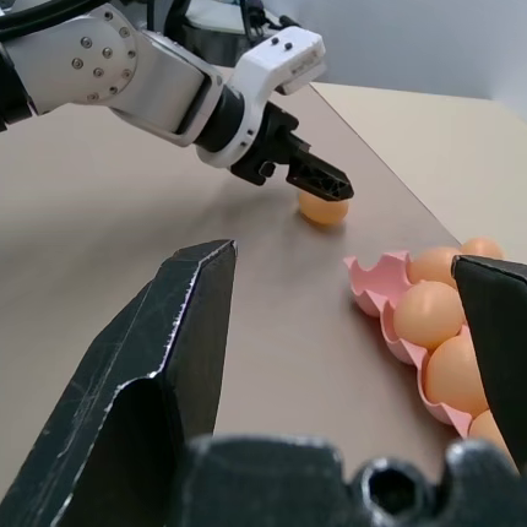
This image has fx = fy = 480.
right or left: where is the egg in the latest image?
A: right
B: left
A
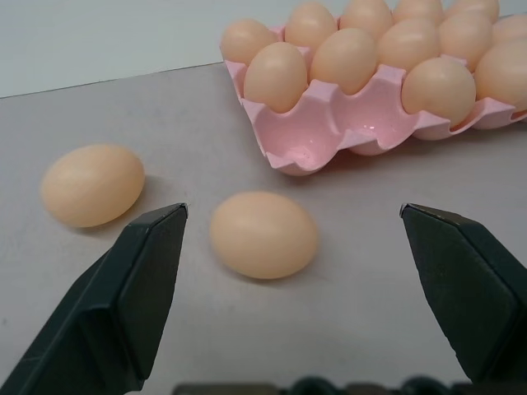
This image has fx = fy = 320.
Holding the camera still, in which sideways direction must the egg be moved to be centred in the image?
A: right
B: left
A
